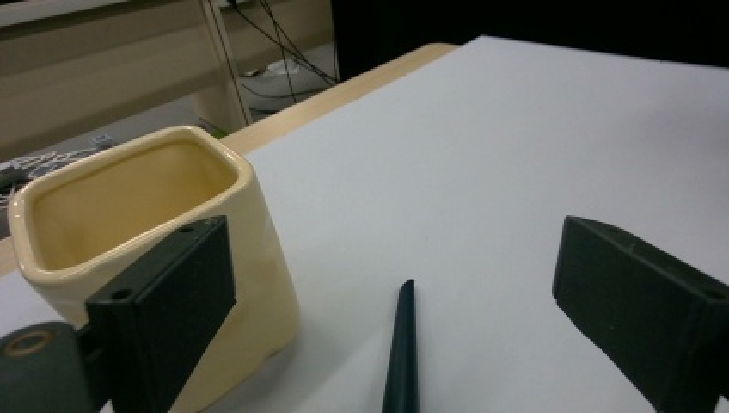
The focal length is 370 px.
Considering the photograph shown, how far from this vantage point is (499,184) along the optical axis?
0.303 m

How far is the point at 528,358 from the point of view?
0.187 m

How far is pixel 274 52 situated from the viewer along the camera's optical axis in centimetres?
159.1

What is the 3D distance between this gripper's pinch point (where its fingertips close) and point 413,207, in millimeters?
179

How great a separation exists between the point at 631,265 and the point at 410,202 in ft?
0.756

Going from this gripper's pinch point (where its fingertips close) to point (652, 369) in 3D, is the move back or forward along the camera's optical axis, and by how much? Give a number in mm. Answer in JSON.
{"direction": "back", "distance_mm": 50}

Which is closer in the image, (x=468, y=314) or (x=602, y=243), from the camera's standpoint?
(x=602, y=243)

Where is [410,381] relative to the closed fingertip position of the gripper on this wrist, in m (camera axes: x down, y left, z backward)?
(0.076, -0.012, -0.062)

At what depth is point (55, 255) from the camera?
14.6 cm

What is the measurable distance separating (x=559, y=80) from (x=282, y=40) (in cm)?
138.1

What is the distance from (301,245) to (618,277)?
21.6 centimetres

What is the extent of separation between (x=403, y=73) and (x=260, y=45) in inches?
46.24

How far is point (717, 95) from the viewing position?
39.2 centimetres

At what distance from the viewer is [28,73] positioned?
1.101 m

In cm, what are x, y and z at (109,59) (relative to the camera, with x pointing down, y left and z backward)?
(-48.5, 84.0, -122.4)

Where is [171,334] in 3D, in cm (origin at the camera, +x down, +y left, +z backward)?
(2.3, 3.4, -6.6)

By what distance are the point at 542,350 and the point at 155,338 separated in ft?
0.618

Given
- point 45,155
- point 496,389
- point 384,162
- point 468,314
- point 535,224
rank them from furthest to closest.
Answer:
1. point 45,155
2. point 384,162
3. point 535,224
4. point 468,314
5. point 496,389

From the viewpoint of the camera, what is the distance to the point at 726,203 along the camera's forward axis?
26.5 centimetres

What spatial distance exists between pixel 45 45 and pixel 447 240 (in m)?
1.404

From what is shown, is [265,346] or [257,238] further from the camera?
[265,346]

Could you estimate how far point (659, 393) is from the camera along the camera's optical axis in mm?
61

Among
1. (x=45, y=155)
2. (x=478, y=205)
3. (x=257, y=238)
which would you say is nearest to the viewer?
(x=257, y=238)

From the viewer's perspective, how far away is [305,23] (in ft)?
5.392

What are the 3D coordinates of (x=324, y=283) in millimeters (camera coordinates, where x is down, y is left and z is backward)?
(49, 24, -237)

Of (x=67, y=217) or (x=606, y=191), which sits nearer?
(x=67, y=217)

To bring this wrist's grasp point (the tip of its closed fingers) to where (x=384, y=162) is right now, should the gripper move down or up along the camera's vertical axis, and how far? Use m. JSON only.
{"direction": "up", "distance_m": 0.046}
